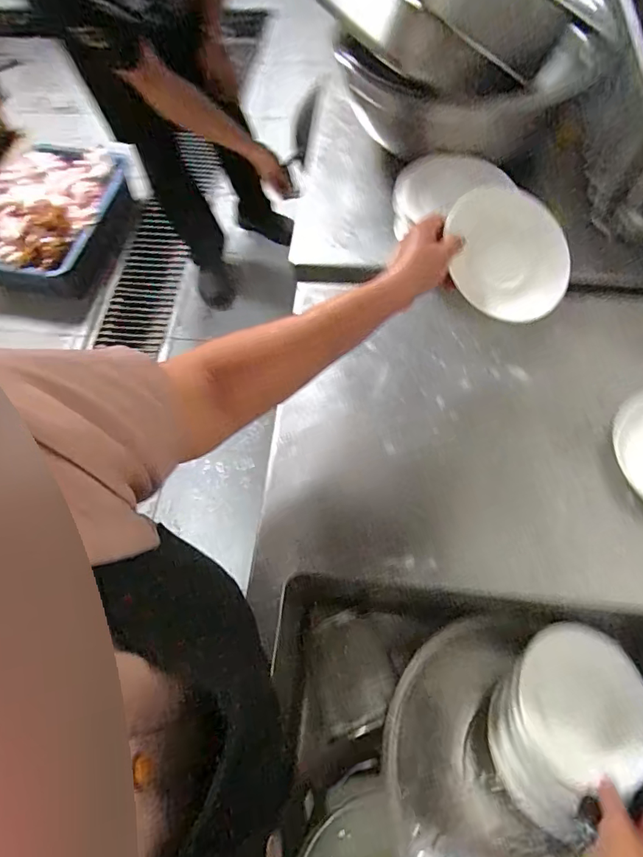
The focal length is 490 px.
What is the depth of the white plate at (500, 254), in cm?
51.6
